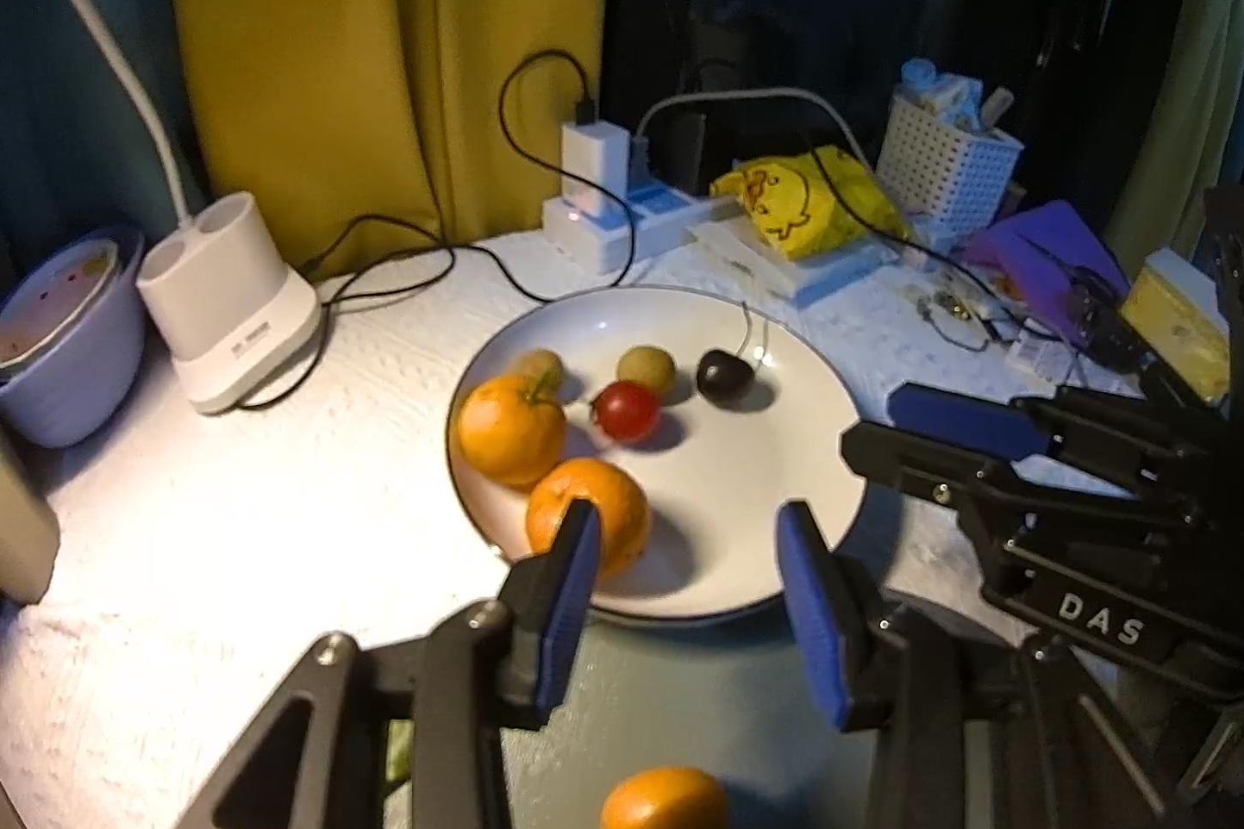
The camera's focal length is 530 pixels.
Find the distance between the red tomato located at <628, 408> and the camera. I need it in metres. about 0.218 m
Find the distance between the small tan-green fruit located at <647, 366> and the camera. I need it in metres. about 0.235 m
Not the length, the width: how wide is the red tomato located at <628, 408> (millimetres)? about 26 mm
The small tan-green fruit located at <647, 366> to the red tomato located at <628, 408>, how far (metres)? about 0.026 m
